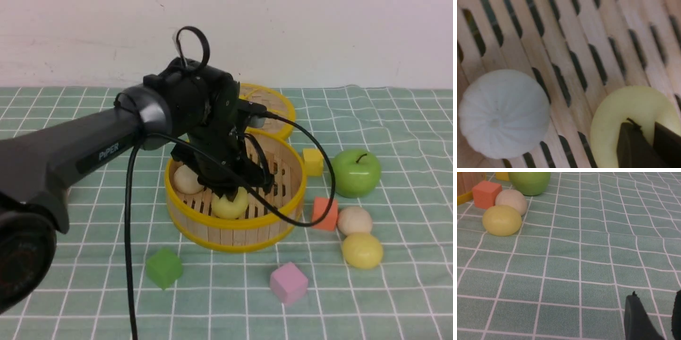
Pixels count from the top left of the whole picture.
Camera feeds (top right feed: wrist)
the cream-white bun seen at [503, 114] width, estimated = 5.0 centimetres
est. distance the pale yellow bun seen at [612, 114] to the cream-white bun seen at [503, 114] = 5.7 centimetres
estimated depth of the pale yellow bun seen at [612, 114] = 11.2 centimetres
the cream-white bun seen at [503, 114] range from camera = 11.0 centimetres
